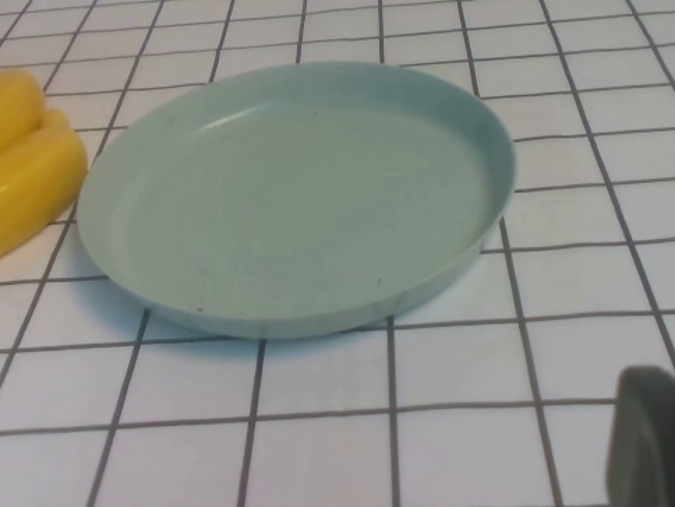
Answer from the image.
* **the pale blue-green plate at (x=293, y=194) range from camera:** 15.3 inches
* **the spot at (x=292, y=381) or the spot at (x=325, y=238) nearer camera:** the spot at (x=292, y=381)
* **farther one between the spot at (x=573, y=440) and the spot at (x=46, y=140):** the spot at (x=46, y=140)
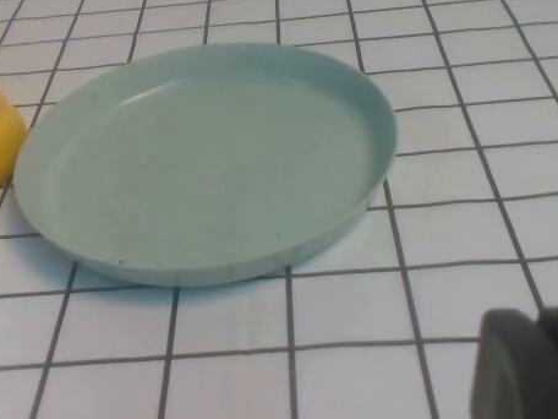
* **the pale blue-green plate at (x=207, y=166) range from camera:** 15.1 inches
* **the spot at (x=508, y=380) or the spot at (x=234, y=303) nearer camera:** the spot at (x=508, y=380)
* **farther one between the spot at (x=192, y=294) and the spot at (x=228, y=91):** the spot at (x=228, y=91)
